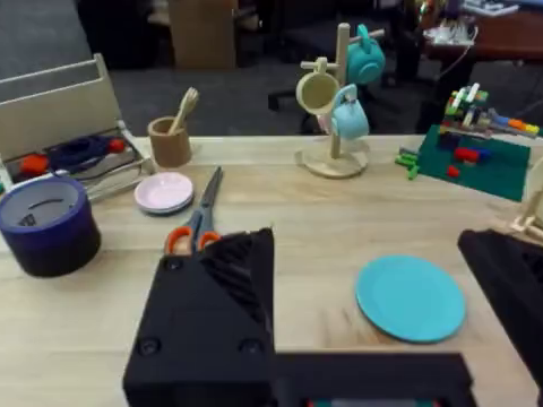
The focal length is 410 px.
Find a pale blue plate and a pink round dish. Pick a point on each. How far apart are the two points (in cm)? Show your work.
Pale blue plate: at (411, 301), depth ≈ 44.8 cm
Pink round dish: at (165, 190), depth ≈ 58.6 cm
Offset across the image ≈ 32.8 cm
Depth offset = 58.6 − 44.8 = 13.8 cm
Total distance = √(offset across the image² + depth offset²) = √(32.8² + 13.8²) = 35.6 cm
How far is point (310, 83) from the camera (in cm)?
55.1
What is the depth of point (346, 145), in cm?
67.9
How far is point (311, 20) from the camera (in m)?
2.278
